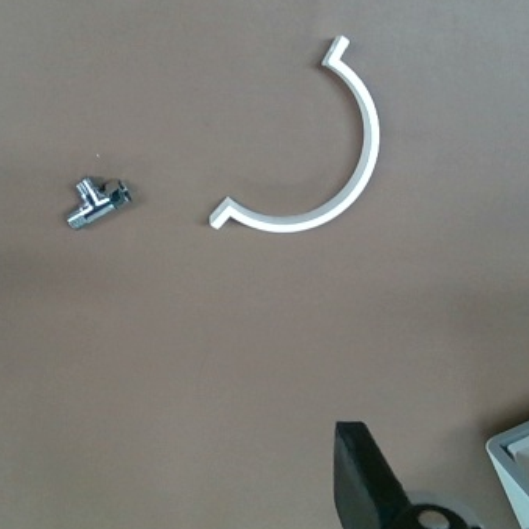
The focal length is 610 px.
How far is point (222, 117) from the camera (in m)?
0.53
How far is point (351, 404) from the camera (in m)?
0.60
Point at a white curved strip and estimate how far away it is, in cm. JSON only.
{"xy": [281, 225], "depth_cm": 53.5}
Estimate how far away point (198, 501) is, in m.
0.62
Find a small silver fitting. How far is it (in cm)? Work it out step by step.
Location: (102, 195)
Opposite edges: (83, 178), (102, 214)
Apparent size = √((102 - 83)² + (214 - 178)²) = 41 px
Actual size ≈ 3.5 cm
Depth = focal length · actual size / apparent size = 610 · 3.5 / 41 = 52.1 cm
